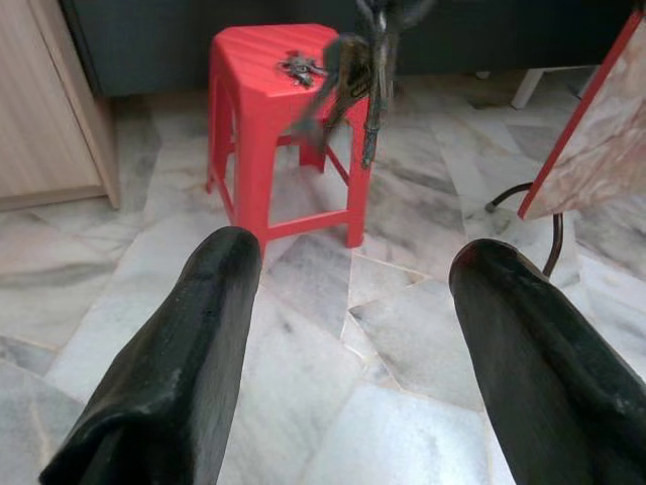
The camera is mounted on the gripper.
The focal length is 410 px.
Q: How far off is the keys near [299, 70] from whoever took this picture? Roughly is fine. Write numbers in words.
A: Twenty-nine inches.
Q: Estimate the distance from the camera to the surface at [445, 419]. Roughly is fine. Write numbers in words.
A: Thirty-two inches.
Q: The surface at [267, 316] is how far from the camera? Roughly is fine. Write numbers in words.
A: Thirty-six inches.
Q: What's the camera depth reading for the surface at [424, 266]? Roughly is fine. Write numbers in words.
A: Forty-two inches.
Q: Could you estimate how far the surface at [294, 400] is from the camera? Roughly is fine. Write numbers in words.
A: Thirty-one inches.
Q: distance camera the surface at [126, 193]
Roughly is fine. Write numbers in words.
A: Forty-three inches.
